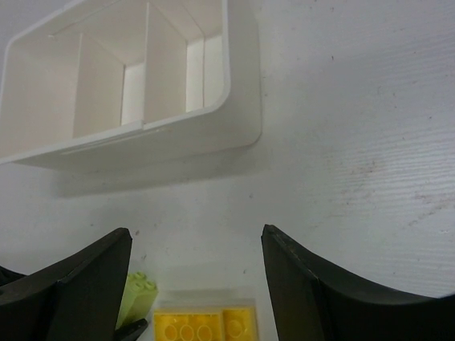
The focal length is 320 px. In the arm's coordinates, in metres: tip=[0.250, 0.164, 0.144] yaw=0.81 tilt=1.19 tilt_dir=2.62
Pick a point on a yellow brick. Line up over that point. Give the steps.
Yellow brick: at (204, 330)
Where the gripper would land: (278, 249)
Offset right in the image ≈ -0.052 m
Offset up in the image ≈ -0.060 m
Image right, in the arm's axes = (cos(yaw), sin(yaw)) = (cos(0.81), sin(0.81)) = (0.689, 0.724)
Image up, in the arm's axes = (-sin(yaw), cos(yaw)) = (-0.724, 0.689)
Move = offset right × image right + offset up × image up = -0.052 × (0.689, 0.724) + (-0.060) × (-0.724, 0.689) = (0.008, -0.079) m
New position = tip + move = (0.250, 0.164) + (0.008, -0.079) = (0.258, 0.085) m
Length of the move = √(0.008² + (-0.079)²) = 0.079 m
Already lined up (within 0.02 m)? 0.079 ≥ 0.02, so no
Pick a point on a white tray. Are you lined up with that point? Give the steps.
White tray: at (117, 86)
Where the gripper would land: (278, 249)
Offset right in the image ≈ -0.162 m
Offset up in the image ≈ 0.185 m
Image right, in the arm's axes = (cos(yaw), sin(yaw)) = (cos(0.81), sin(0.81)) = (0.689, 0.724)
Image up, in the arm's axes = (-sin(yaw), cos(yaw)) = (-0.724, 0.689)
Move = offset right × image right + offset up × image up = -0.162 × (0.689, 0.724) + 0.185 × (-0.724, 0.689) = (-0.246, 0.010) m
New position = tip + move = (0.250, 0.164) + (-0.246, 0.010) = (0.004, 0.174) m
Length of the move = √((-0.246)² + 0.010²) = 0.246 m
Lined up (within 0.02 m)? 0.246 ≥ 0.02, so no
